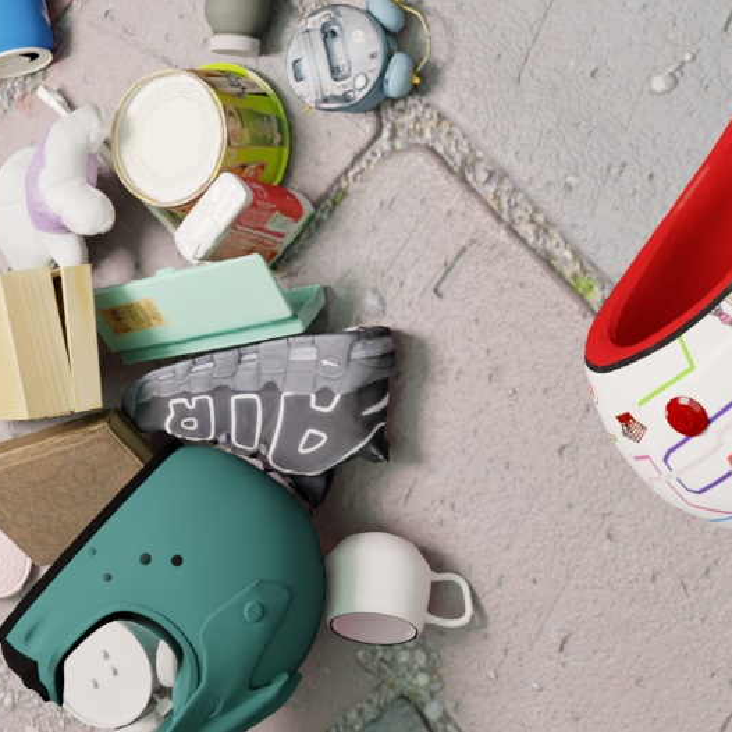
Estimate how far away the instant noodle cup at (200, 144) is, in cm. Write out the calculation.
Edge pixels: (109, 143), (291, 143)
Real size ≈ 15.9 cm
Apparent size = 291 − 109 = 182 px
Focal length ≈ 1280 px
Distance = focal length × real size / apparent size = 1280 × 15.9 / 182 = 111.8 cm
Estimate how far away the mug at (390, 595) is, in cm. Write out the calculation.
Edge pixels: (326, 593), (473, 593)
Real size ≈ 11.9 cm
Apparent size = 473 − 326 = 147 px
Distance = focal length × real size / apparent size = 1280 × 11.9 / 147 = 103.6 cm
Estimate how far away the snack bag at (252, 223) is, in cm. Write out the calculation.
Edge pixels: (182, 219), (310, 218)
Real size ≈ 10.8 cm
Apparent size = √((310 − 182)² + (219 − 218)²) = 128 px
Distance = focal length × real size / apparent size = 1280 × 10.8 / 128 = 108.0 cm
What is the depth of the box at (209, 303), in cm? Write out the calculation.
Edge pixels: (97, 329), (322, 288)
Real size ≈ 19.8 cm
Apparent size = √((322 − 97)² + (329 − 288)²) = 229 px
Distance = focal length × real size / apparent size = 1280 × 19.8 / 229 = 110.7 cm
